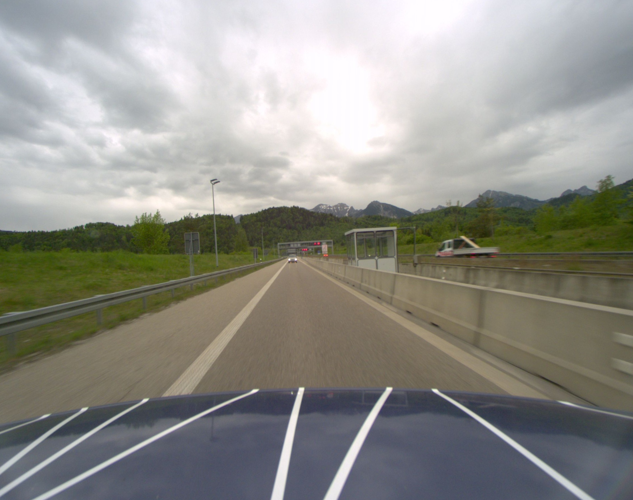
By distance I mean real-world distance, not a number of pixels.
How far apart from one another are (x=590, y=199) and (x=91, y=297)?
46.8 meters

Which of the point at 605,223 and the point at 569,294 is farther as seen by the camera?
the point at 605,223

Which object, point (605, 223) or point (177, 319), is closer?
point (177, 319)

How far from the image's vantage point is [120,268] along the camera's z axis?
625 inches

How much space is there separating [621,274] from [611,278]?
2.65ft

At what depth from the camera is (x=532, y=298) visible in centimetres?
752

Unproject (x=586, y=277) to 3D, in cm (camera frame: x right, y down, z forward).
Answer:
(629, 66, 646)

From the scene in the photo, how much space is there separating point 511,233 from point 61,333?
153ft

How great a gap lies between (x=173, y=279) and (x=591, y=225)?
39.8 metres

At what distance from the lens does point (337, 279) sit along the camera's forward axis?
16.4 m

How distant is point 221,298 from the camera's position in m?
10.2

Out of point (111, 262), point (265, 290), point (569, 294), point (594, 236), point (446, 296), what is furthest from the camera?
point (594, 236)

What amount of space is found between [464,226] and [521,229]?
9.34 m

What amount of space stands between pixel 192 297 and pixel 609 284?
41.0 ft

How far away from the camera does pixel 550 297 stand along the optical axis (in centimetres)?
708

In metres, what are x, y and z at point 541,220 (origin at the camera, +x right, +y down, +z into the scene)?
(32.05, -4.17, 39.32)

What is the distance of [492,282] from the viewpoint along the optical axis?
912cm

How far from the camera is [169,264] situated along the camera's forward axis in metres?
22.7

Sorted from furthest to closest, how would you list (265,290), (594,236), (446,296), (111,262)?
(594,236) → (111,262) → (265,290) → (446,296)

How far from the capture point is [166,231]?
3491 cm

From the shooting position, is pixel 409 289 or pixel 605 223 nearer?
pixel 409 289

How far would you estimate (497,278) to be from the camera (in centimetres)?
892

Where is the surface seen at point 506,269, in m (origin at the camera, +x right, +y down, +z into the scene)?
(6.81, 0.73, 9.79)
